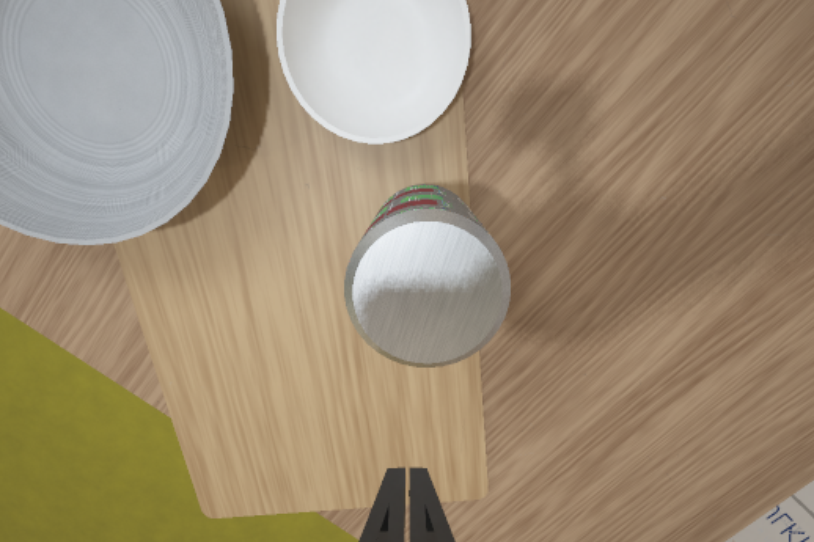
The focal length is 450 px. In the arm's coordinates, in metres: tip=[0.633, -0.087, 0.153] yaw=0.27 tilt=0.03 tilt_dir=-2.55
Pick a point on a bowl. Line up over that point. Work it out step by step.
Bowl: pixel (373, 32)
Going straight down, the gripper lands at: (412, 328)
Error right in the image ≈ -0.025 m
Error up in the image ≈ 0.128 m
Image right, in the arm's axes = (cos(yaw), sin(yaw)) = (cos(0.27), sin(0.27)) = (0.964, 0.267)
Image up, in the arm's axes = (-sin(yaw), cos(yaw)) = (-0.267, 0.964)
Move = error right × image right + error up × image up = -0.025 × (0.964, 0.267) + 0.128 × (-0.267, 0.964) = (-0.058, 0.117) m
Target = tip + move = (0.633, -0.087) + (-0.058, 0.117) = (0.575, 0.030) m
Distance to move = √((-0.058)² + 0.117²) = 0.131 m
Lined up to begin with (within 0.02 m)? 0.131 ≥ 0.02, so no
